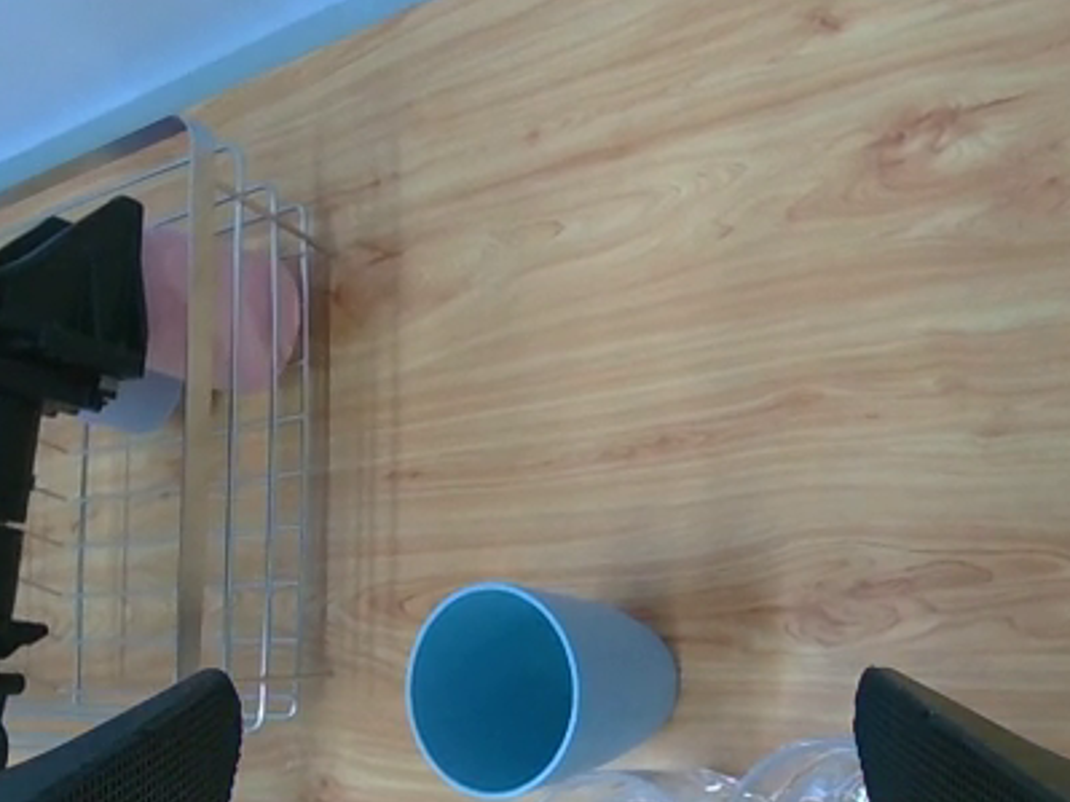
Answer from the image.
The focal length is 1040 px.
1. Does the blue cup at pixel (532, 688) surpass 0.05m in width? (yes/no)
Yes.
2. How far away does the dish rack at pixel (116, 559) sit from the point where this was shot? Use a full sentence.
The dish rack at pixel (116, 559) appears at a camera distance of 0.671m.
